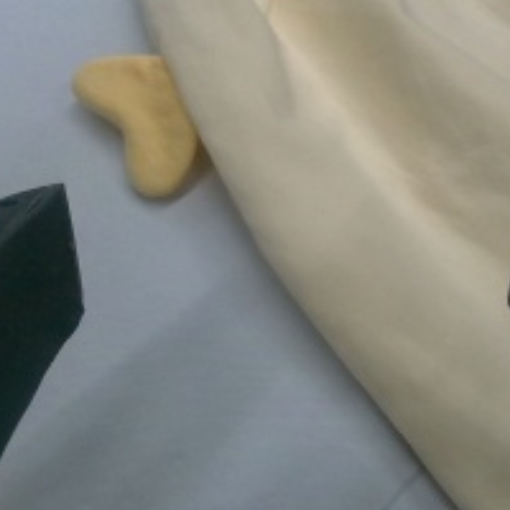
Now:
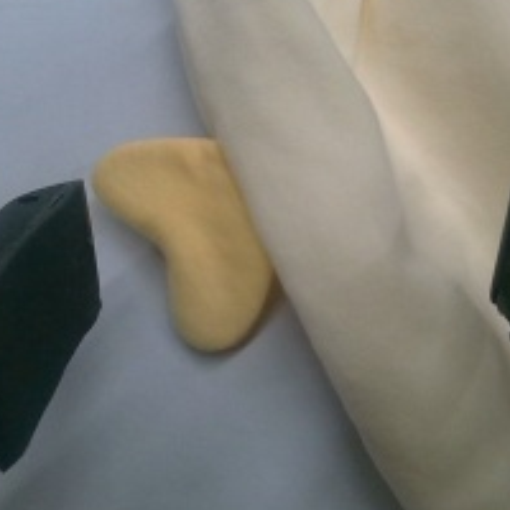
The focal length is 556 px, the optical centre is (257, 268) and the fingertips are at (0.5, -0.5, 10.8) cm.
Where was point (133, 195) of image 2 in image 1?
[100, 90]
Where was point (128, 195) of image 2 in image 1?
[96, 90]
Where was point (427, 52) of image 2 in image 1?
out of view
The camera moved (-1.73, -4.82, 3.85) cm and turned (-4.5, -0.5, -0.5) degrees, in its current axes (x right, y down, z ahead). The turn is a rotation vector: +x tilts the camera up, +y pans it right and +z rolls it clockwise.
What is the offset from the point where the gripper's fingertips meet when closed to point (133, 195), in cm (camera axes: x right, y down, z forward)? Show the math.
Same point in image 1: (100, 90)
Lens distortion: small
Without the rotation = (100, 90) rotated by (4.5, 0.5, 0.5) degrees = (103, 40)
Shift in y = 40 - 195 = -155 px
Pixels from centre = 40 - 268 = -228 px
Depth = (focal length * move down - pixels from centre * move ahead) / shift = (556 * (-4.82) - (-228) * 3.85) / (-155) = (-2679.92 - (-877.8)) / (-155) = -1802.12 / (-155) = 11.6 cm
Right of the camera = (x - centre x) * depth / focal length = (133 - 257) * 11.6 / 556 = -2.6 cm
Down from the camera = (y - centre y) * depth / focal length = (195 - 268) * 11.6 / 556 = -1.5 cm
Offset = (right, down, depth) - fingertips = (-2.6, -1.5, 11.6) - (0.5, -0.5, 10.8) = (-3.1, -1.0, 0.8) cm
Between the fingers? maybe
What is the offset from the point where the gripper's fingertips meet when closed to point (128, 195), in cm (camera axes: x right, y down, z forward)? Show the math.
Same point in image 1: (96, 90)
Lens distortion: small
Without the rotation = (96, 90) rotated by (4.5, 0.5, 0.5) degrees = (98, 40)
Shift in y = 40 - 195 = -155 px
Pixels from centre = 40 - 268 = -228 px
Depth = (focal length * move down - pixels from centre * move ahead) / shift = (556 * (-4.82) - (-228) * 3.85) / (-155) = (-2679.92 - (-877.8)) / (-155) = -1802.12 / (-155) = 11.6 cm
Right of the camera = (x - centre x) * depth / focal length = (128 - 257) * 11.6 / 556 = -2.7 cm
Down from the camera = (y - centre y) * depth / focal length = (195 - 268) * 11.6 / 556 = -1.5 cm
Offset = (right, down, depth) - fingertips = (-2.7, -1.5, 11.6) - (0.5, -0.5, 10.8) = (-3.2, -1.0, 0.8) cm
Between the fingers? maybe
